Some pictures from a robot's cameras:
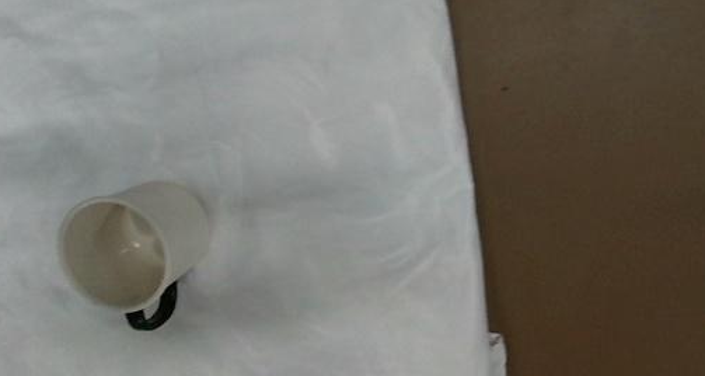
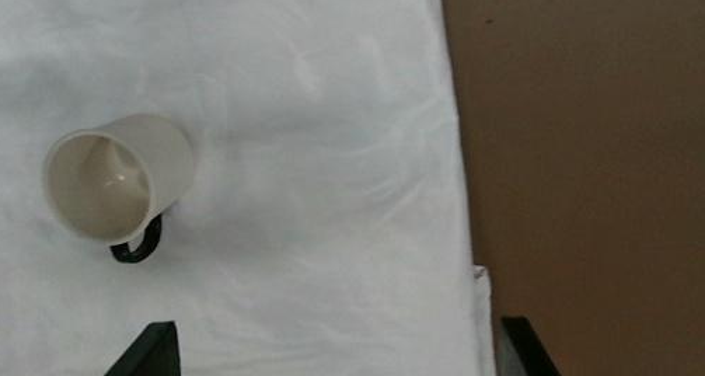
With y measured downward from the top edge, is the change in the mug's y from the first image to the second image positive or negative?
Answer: negative
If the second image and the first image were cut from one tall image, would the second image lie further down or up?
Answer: down
